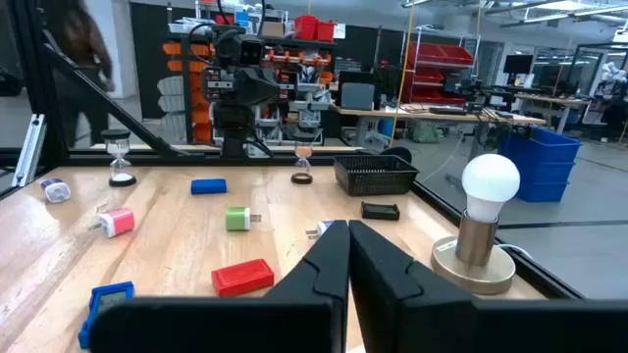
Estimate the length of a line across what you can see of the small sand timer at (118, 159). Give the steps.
Actual span ≈ 10.3 cm
Edges: (115, 129), (122, 185)
Apparent span = sqrt((122 - 115)^2 + (185 - 129)^2) = 56 px
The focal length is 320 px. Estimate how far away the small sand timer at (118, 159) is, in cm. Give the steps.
Depth = focal length * actual span / apparent span = 320 * 10.3 / 56 = 58.9 cm
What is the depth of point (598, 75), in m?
4.86
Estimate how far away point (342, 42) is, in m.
4.70
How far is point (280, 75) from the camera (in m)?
2.30
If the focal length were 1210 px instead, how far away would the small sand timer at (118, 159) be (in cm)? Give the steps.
Depth = focal length * actual span / apparent span = 1210 * 10.3 / 56 = 222.6 cm
